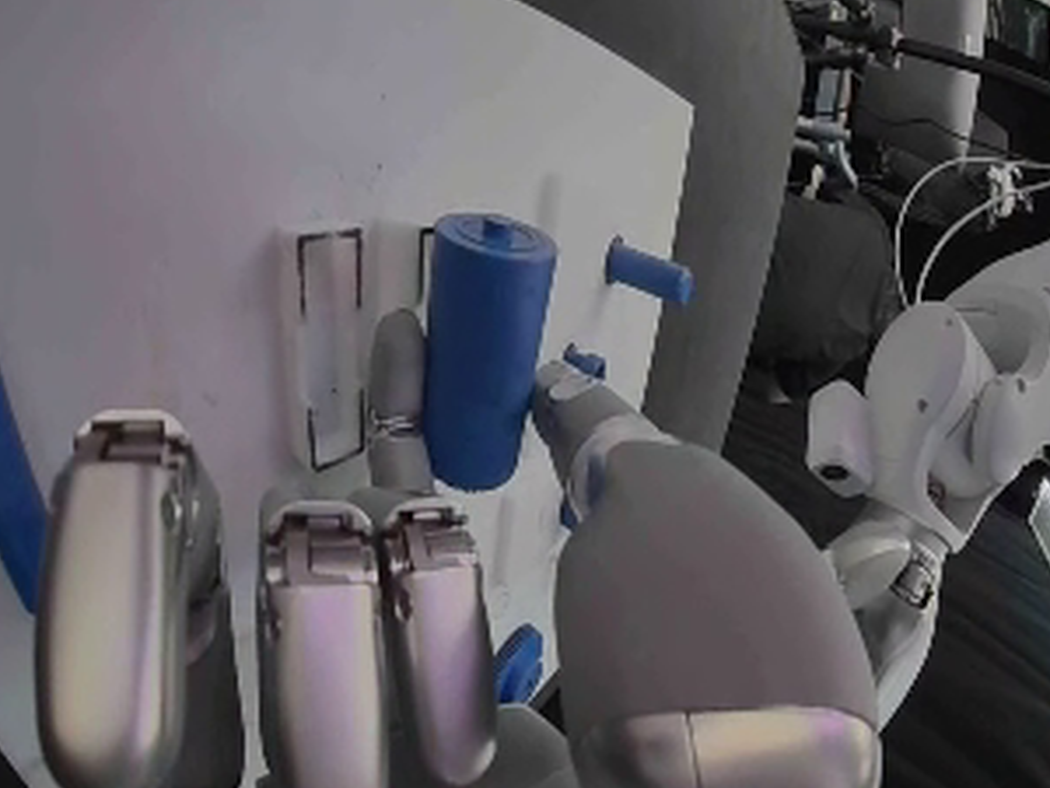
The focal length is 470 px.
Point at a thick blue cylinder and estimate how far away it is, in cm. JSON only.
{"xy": [491, 274], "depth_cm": 10.6}
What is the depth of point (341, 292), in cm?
11.9
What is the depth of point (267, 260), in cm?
11.2
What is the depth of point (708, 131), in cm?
31.1
